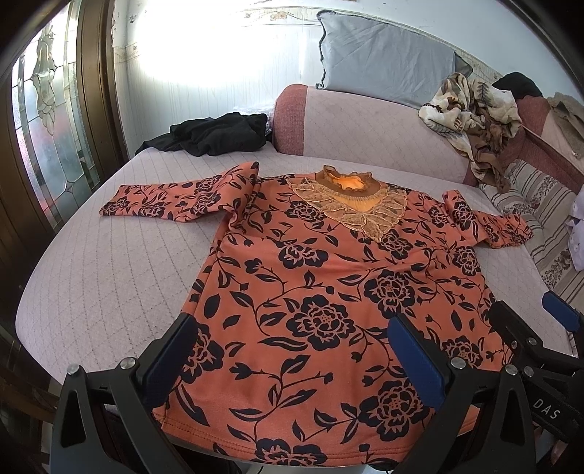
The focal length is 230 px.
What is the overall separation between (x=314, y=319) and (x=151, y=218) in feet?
1.200

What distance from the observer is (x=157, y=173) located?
0.528 m

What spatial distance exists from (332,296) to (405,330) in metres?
0.185

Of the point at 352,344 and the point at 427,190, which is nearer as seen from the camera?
the point at 352,344

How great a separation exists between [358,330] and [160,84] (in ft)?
4.064

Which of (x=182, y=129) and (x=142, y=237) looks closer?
(x=142, y=237)

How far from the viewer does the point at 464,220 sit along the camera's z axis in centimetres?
38.4

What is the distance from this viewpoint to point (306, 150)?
26.07 inches

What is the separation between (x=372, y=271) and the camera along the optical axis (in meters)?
0.289

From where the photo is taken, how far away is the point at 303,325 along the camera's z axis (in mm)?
245

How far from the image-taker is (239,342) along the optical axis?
0.225 m

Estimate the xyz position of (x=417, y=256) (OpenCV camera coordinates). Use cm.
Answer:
(20.7, 1.0, 32.7)

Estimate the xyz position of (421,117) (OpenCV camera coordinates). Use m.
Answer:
(0.456, -0.463, 0.584)

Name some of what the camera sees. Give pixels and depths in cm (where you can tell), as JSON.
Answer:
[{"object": "glass door", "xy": [47, 120]}, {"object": "pink quilted sofa seat", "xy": [95, 277]}, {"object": "black garment", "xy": [215, 135], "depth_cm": 55.7}, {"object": "grey pillow", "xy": [383, 62]}, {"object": "lace collar", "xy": [372, 219]}, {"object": "brown patterned blanket", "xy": [475, 117]}]

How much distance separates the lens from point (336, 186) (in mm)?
479

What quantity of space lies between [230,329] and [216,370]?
0.171 feet

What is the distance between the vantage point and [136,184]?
19.43 inches

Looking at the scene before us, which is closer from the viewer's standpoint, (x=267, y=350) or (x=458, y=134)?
(x=267, y=350)
